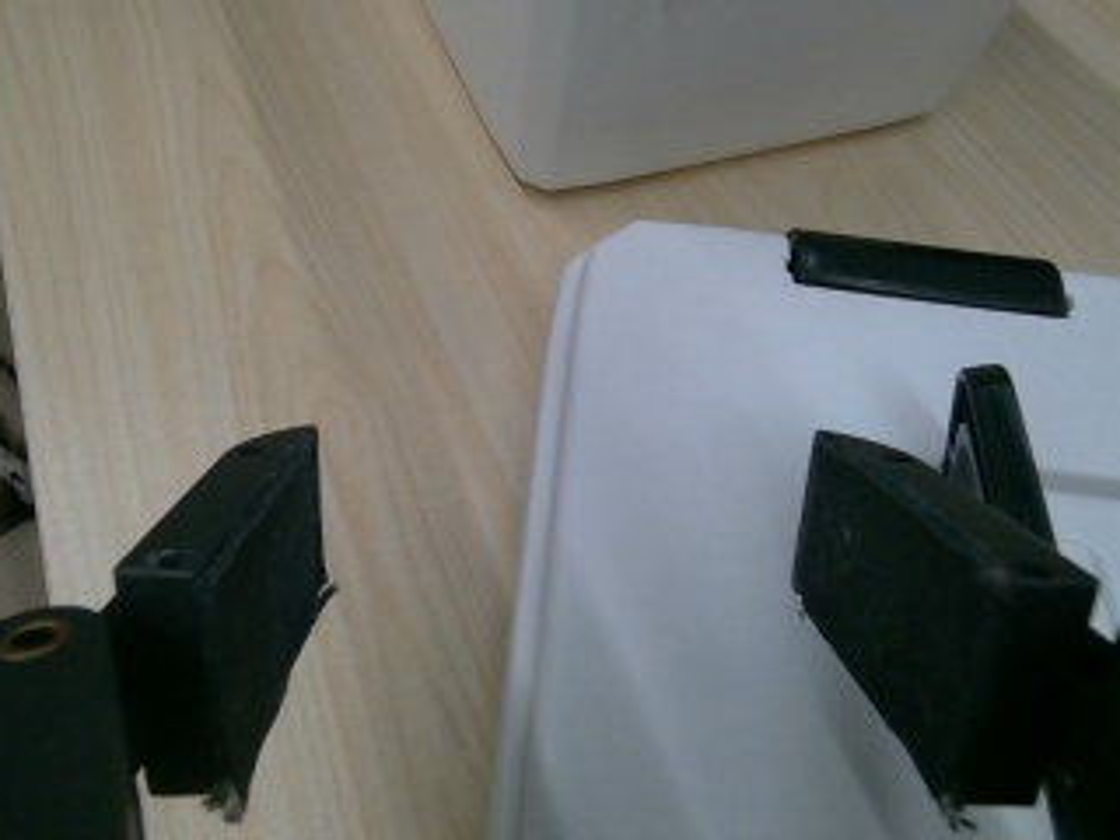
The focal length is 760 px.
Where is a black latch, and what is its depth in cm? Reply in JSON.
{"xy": [925, 278], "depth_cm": 18.5}
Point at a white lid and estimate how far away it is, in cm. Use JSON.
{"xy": [722, 579], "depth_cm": 14.9}
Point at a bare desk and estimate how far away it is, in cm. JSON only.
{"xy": [271, 264], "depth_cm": 21.8}
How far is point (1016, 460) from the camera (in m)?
0.110
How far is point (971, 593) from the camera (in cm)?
7.0
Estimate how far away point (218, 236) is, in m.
0.222
